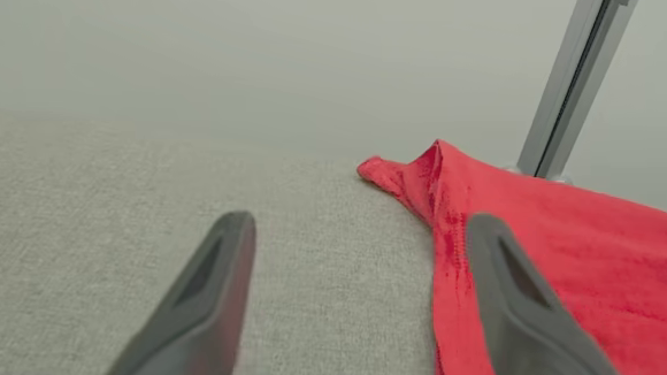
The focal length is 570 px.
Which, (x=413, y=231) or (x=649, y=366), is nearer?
(x=649, y=366)

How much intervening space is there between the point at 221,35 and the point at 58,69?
208mm

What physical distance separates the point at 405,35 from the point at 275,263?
17.29 inches

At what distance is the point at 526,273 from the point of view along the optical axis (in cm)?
8.5

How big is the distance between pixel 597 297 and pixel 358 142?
48.6 cm

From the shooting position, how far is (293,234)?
314 millimetres

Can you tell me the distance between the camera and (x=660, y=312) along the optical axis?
0.246 m

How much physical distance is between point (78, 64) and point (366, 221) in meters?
0.513

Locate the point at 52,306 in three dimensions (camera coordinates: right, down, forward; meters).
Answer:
(-0.117, 0.050, 0.243)

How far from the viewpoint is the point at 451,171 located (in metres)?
0.341

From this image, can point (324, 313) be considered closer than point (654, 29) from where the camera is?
Yes

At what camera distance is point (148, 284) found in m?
0.262

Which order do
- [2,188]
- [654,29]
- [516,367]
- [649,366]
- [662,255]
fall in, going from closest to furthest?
[516,367]
[649,366]
[662,255]
[2,188]
[654,29]

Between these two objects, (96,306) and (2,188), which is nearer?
(96,306)

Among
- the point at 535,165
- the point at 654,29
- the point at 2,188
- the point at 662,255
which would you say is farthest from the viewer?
the point at 535,165

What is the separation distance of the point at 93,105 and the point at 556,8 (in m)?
0.568

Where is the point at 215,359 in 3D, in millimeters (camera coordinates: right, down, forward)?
(-16, 24, 80)

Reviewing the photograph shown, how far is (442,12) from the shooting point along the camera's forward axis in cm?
63.5

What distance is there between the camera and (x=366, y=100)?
69.3 cm

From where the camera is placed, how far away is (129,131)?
415 mm

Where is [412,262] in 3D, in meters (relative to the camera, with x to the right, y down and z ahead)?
(0.043, 0.041, 0.304)

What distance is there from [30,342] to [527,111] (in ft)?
1.991

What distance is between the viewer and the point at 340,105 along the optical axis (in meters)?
0.698
